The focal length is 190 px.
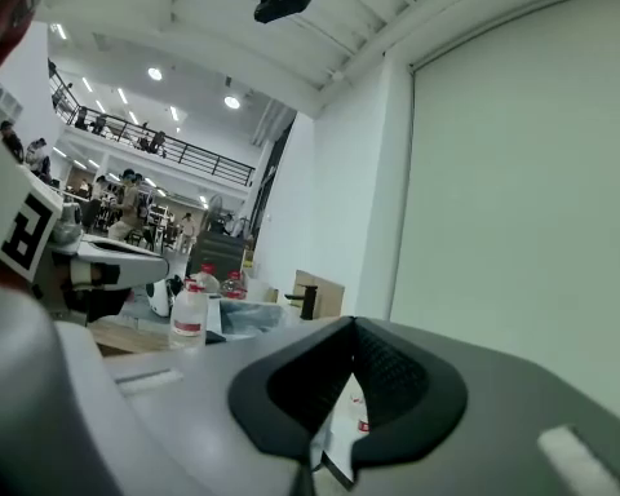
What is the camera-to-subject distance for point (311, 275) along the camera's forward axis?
1.164 metres

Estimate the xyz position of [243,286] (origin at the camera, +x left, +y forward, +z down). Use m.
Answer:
(0.635, 1.884, 0.365)

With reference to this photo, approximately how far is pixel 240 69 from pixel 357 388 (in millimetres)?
2620

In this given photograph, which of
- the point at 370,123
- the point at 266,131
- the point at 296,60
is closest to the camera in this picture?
the point at 370,123

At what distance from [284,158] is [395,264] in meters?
2.558

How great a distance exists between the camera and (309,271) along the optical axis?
1.230 metres

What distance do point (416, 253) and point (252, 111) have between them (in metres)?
6.376

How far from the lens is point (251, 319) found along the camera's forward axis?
1040 mm

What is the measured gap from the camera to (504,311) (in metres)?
0.420

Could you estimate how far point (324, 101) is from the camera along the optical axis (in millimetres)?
1729

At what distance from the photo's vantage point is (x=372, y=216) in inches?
31.83

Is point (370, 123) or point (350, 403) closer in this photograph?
point (350, 403)

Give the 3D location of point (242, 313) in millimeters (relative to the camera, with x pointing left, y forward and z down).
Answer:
(359, 1024, 341)

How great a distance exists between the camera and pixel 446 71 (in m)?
0.682

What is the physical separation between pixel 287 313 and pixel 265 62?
2266 millimetres

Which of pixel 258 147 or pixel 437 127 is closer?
pixel 437 127

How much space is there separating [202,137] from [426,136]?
666.1 cm

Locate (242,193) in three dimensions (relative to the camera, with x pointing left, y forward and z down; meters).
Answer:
(2.241, 6.217, -1.725)

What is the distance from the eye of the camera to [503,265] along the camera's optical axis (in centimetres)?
44.5

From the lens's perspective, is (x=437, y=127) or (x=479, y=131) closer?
(x=479, y=131)

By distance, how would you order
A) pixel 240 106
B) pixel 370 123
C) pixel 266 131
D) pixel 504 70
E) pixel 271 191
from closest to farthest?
1. pixel 504 70
2. pixel 370 123
3. pixel 271 191
4. pixel 240 106
5. pixel 266 131

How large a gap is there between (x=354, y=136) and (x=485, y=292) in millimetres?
1119

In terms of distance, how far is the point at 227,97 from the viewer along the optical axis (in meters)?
4.601
